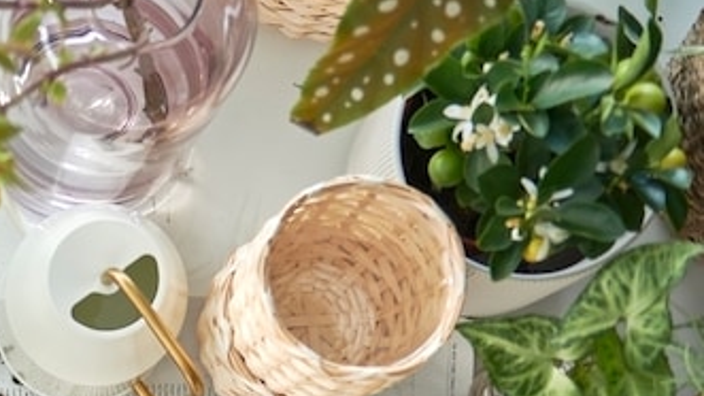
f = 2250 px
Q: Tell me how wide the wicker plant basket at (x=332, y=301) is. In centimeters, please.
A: Close to 13 centimetres.
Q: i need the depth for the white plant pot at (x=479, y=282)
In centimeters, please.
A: Somewhere near 148 centimetres.
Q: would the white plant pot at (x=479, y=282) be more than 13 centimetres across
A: Yes.
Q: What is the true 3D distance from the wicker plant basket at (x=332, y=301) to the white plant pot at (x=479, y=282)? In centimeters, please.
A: Around 11 centimetres.
